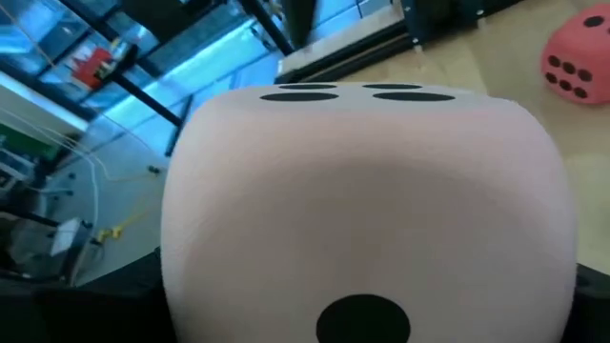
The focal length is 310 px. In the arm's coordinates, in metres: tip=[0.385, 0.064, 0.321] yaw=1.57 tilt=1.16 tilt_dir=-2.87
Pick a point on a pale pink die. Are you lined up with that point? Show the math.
Pale pink die: pixel (367, 210)
Spot straight below the gripper: (336, 227)
Error right in the image ≈ 0.027 m
Error up in the image ≈ -0.029 m (measured parallel to the ground, though from here the point appears above the landing spot)
Image right, in the arm's axes = (cos(yaw), sin(yaw)) = (cos(1.57), sin(1.57)) = (0.001, 1.000)
Image up, in the arm's axes = (-sin(yaw), cos(yaw)) = (-1.000, 0.001)
Move = error right × image right + error up × image up = 0.027 × (0.001, 1.000) + (-0.029) × (-1.000, 0.001) = (0.029, 0.027) m
Target = tip + move = (0.385, 0.064) + (0.029, 0.027) = (0.414, 0.091) m
Distance to move = √(0.029² + 0.027²) = 0.040 m
Lined up (within 0.02 m)? 0.040 ≥ 0.02, so no
